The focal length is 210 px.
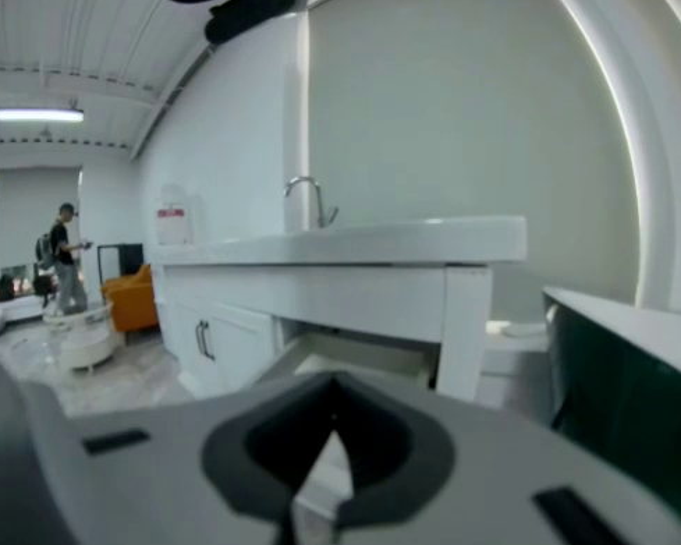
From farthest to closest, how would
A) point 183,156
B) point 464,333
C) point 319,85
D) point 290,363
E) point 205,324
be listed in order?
1. point 183,156
2. point 319,85
3. point 205,324
4. point 290,363
5. point 464,333

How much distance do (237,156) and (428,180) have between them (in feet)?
3.472

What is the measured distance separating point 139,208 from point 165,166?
1588 mm

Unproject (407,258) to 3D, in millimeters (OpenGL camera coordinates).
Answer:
(77, 16, -237)

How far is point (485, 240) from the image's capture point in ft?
0.638

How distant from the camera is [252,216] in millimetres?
1057

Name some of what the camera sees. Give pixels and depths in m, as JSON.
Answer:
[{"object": "faucet", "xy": [323, 218], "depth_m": 0.769}, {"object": "cabinet", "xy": [210, 324], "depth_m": 0.506}]

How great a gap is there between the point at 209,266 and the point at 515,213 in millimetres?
996

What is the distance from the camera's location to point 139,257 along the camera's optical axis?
2.544 metres

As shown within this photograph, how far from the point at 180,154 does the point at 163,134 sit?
0.914m

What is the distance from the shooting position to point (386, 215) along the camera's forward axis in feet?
2.871

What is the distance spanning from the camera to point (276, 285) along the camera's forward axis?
0.359 metres

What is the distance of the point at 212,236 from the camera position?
1302mm

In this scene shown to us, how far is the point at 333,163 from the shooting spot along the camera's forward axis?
3.156ft

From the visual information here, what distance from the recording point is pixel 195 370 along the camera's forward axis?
635mm

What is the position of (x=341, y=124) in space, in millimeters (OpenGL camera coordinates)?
(12, 725, -907)

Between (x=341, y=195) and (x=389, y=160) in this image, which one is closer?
(x=389, y=160)

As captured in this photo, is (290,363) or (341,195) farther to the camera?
(341,195)
